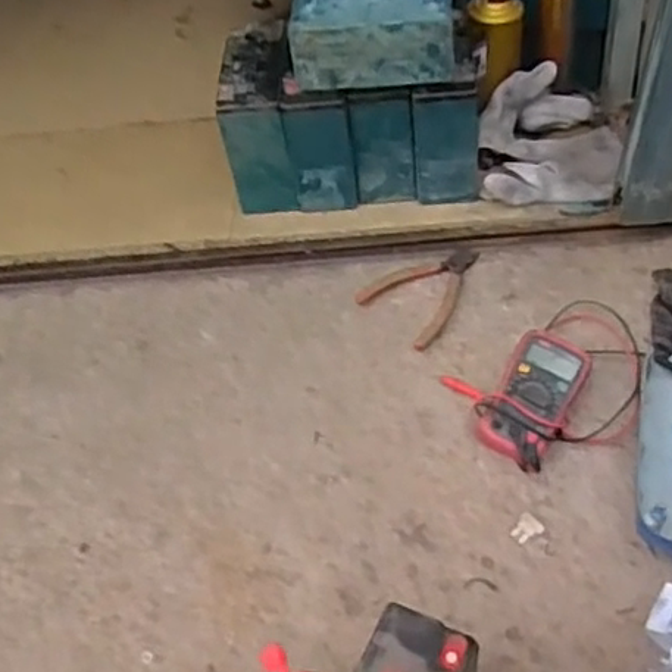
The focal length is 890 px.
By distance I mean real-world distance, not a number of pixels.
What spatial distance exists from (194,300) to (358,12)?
37.6 centimetres

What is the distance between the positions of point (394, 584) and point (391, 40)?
572 millimetres

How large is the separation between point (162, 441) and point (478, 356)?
0.357m

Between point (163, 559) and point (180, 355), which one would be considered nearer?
point (163, 559)

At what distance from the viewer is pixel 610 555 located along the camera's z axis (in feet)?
2.726

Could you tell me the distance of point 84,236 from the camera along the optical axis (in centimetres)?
119.6

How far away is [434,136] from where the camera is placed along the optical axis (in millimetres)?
1051

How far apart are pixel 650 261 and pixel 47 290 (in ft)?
2.377

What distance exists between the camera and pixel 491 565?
33.10 inches

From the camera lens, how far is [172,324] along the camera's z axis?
1064 millimetres

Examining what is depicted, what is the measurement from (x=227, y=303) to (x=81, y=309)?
0.177 meters

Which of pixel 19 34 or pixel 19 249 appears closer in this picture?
pixel 19 249

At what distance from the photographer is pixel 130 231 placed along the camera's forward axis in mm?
1184

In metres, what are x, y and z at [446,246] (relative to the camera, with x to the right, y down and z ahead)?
(0.134, -0.109, 1.089)

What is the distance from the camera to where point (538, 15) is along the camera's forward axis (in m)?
1.163

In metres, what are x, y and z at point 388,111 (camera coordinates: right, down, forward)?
(0.062, -0.261, 1.050)

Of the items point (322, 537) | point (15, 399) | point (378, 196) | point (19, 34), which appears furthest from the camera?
point (19, 34)

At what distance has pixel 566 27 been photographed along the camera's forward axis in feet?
3.832

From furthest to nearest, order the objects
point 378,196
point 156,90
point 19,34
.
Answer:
point 19,34 → point 156,90 → point 378,196

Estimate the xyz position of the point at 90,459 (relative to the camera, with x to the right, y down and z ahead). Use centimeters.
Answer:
(-26.3, 13.3, 96.7)

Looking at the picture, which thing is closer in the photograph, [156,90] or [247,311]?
[247,311]

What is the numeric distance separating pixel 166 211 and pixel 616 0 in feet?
2.084

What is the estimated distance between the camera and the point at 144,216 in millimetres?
1201
